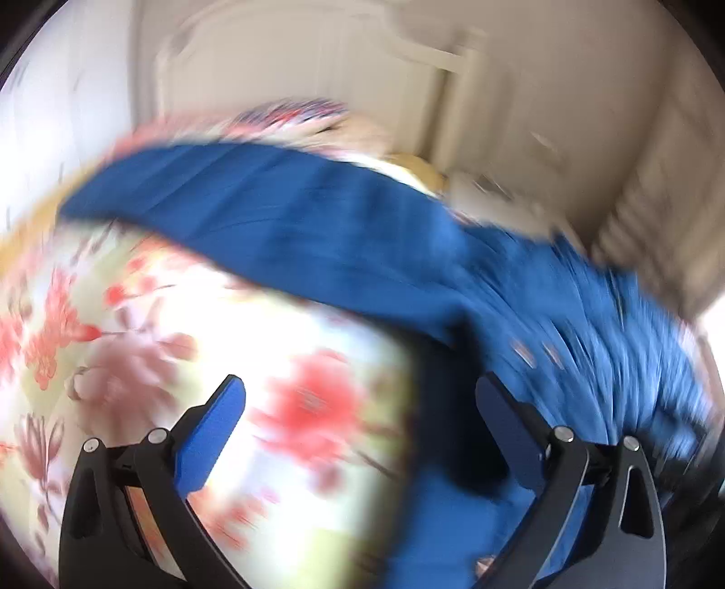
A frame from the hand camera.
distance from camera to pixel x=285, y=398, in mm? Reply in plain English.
Looking through the camera, pixel x=285, y=398 is about 161 mm away.

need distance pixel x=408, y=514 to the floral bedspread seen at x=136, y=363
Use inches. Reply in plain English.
From pixel x=408, y=514 to the floral bedspread seen at x=136, y=363 it is 6.7 in.

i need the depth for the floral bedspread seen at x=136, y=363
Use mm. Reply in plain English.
The distance from the camera to the floral bedspread seen at x=136, y=363 is 118 mm.

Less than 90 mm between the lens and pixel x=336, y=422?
No.

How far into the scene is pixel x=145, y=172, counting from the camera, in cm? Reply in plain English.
The z-distance from the camera to pixel x=145, y=172 is 19.6 cm.

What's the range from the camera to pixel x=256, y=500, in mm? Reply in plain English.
Pixel x=256, y=500 sits 118 mm from the camera.

